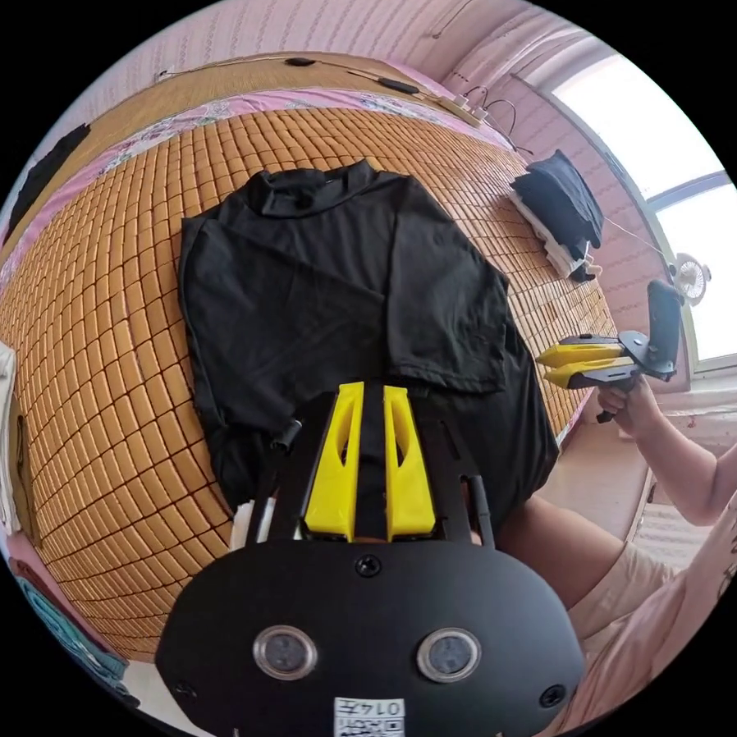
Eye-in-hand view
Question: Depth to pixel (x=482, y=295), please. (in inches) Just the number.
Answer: 12.1

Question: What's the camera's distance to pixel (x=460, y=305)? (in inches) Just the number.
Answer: 11.7

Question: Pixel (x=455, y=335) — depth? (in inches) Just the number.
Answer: 11.3

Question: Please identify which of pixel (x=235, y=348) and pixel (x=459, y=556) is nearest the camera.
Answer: pixel (x=459, y=556)

